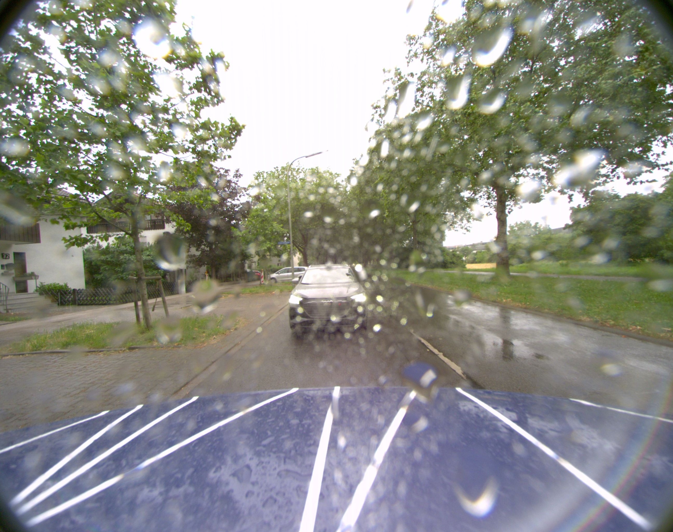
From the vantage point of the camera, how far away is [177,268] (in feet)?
78.0

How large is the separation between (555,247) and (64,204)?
59.5 meters

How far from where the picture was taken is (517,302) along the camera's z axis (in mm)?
7964

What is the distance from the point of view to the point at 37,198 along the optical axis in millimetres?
3719

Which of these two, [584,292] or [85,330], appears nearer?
[85,330]

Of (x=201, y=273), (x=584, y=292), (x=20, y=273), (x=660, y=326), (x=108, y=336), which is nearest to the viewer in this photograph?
(x=660, y=326)

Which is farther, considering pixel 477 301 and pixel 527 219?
pixel 527 219

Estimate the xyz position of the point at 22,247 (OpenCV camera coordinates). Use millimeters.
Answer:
(-16395, -1107, 12298)

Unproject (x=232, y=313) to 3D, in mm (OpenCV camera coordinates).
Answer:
(-4017, 1709, 9018)

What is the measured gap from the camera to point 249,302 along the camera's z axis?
39.5 feet

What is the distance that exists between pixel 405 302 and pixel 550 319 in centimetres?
483

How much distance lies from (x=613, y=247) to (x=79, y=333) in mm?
35350

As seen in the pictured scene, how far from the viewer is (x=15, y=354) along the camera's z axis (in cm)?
497

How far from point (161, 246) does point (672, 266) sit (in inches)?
1656

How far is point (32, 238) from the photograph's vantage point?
38.1 feet

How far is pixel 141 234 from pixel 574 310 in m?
33.2

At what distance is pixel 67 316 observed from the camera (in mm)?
9876

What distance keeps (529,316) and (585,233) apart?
91.2 feet

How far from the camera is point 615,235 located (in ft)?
76.7

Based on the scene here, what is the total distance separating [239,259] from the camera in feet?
83.1

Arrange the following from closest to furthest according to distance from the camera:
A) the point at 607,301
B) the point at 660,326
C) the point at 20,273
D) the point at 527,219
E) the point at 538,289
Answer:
the point at 660,326
the point at 607,301
the point at 538,289
the point at 20,273
the point at 527,219

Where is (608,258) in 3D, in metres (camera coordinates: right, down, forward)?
(25.99, -1.02, 22.67)

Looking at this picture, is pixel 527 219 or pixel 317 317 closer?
pixel 317 317
